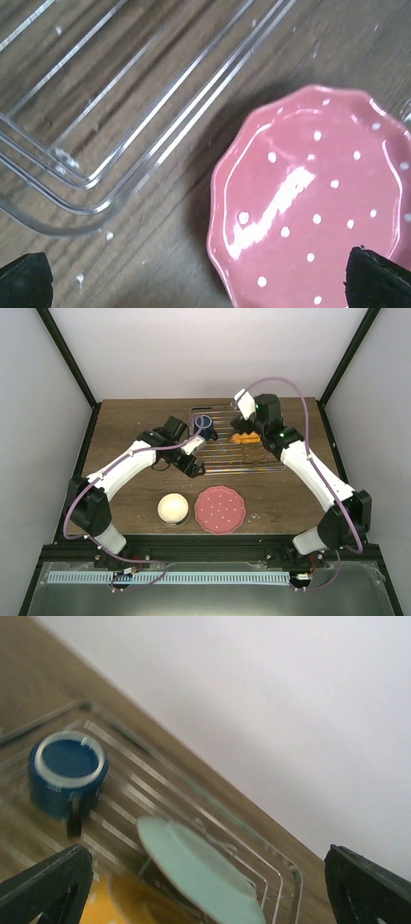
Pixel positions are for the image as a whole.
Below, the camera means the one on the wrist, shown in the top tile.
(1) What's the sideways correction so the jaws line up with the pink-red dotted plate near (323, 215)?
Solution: 9.9 cm to the right
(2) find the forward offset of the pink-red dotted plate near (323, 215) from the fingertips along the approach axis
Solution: 14.7 cm
